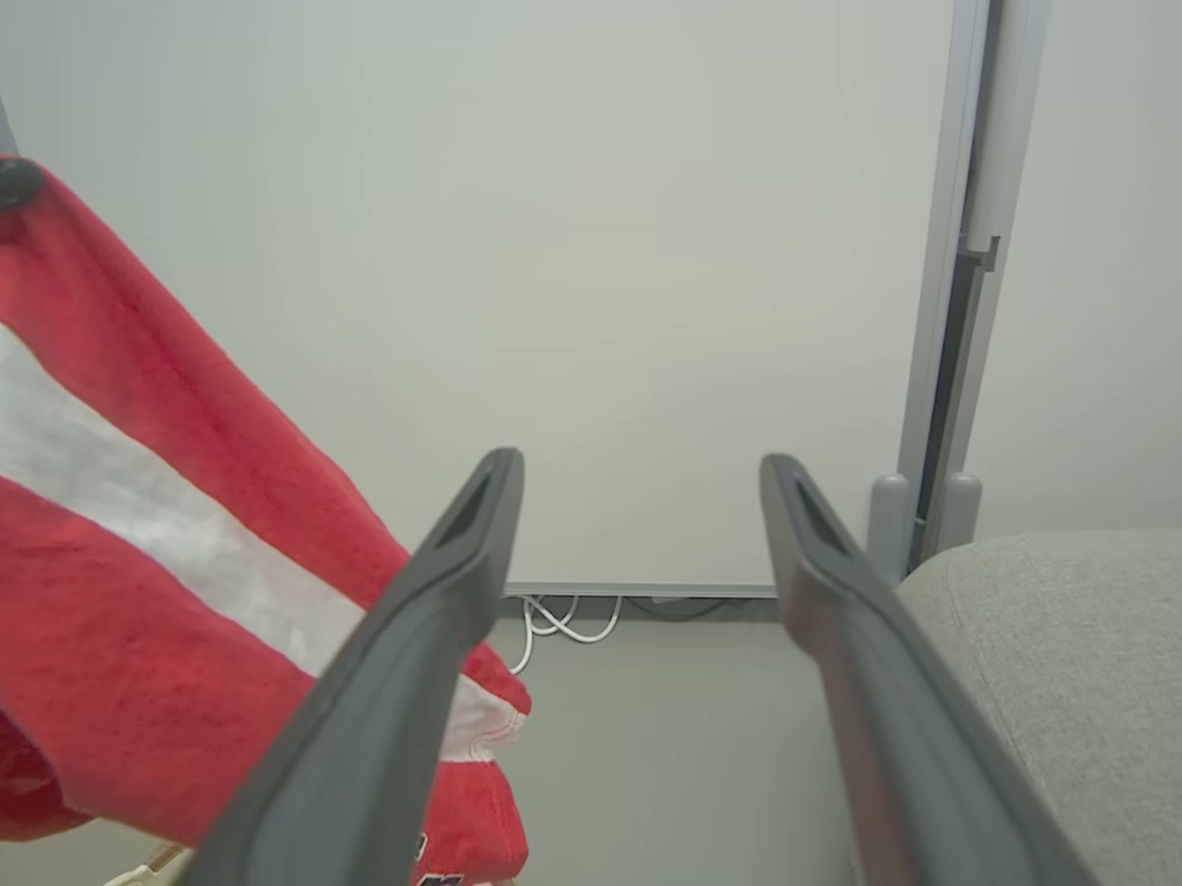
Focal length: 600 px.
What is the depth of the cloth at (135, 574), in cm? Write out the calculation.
Actual size ≈ 15.2 cm
Edges: (135, 257), (135, 826)
Apparent size = 826 − 257 = 569 px
Distance from the camera = focal length × actual size / apparent size = 600 × 15.2 / 569 = 16.0 cm
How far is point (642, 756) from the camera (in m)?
0.654
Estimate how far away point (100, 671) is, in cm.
14.3
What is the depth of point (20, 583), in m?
0.133
